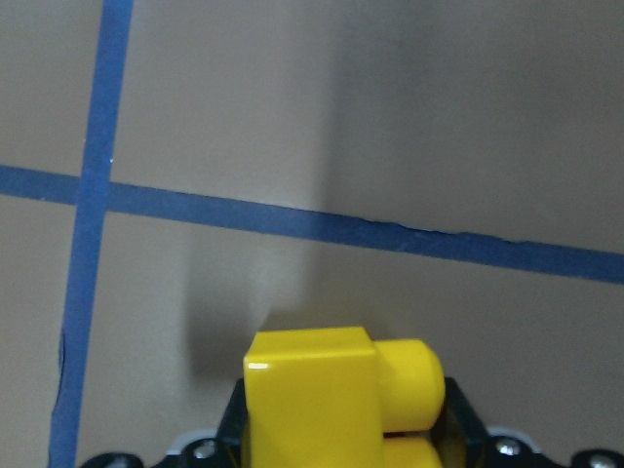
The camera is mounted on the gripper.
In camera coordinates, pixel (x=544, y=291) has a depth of 0.161m.
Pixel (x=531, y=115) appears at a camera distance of 0.159m.
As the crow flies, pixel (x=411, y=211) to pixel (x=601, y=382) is 0.092m.
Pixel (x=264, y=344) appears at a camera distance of 0.144m.
